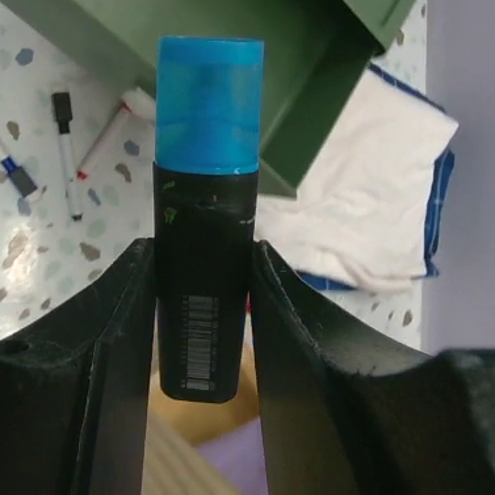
Q: Which side edge, left or right, could the blue marker seen at x=22, y=183 reach with the shorter sideways trip?
a) right
b) left
A: b
Q: An arrow in the image starts at the blue marker seen at x=22, y=183 and ends at the blue cap seen at x=206, y=75. Ignoring vertical movement, which way does it point, left or right?
a) left
b) right
A: b
